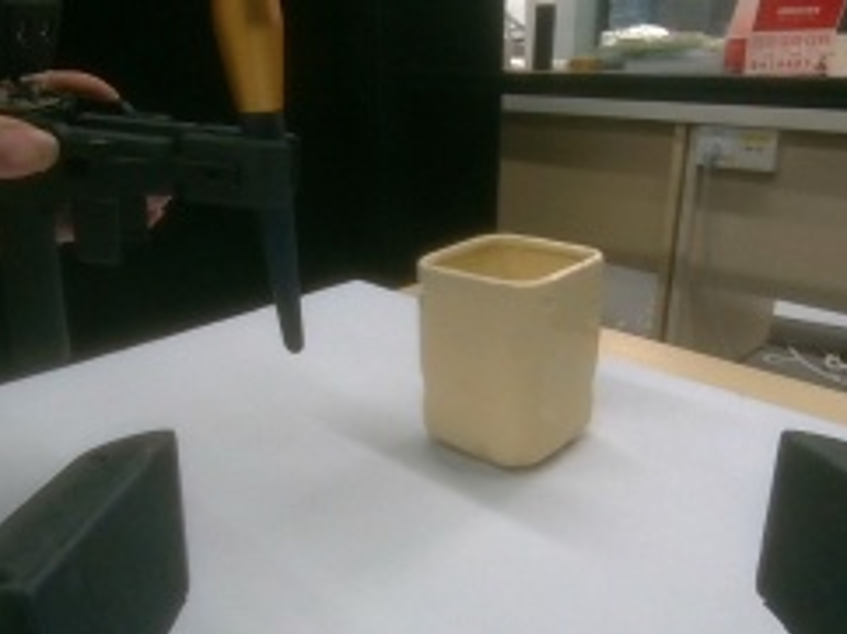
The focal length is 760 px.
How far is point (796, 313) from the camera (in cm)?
223.2
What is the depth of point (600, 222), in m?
1.88
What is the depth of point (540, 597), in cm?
33.2
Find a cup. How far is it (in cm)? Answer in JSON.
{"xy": [509, 352], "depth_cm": 38.5}
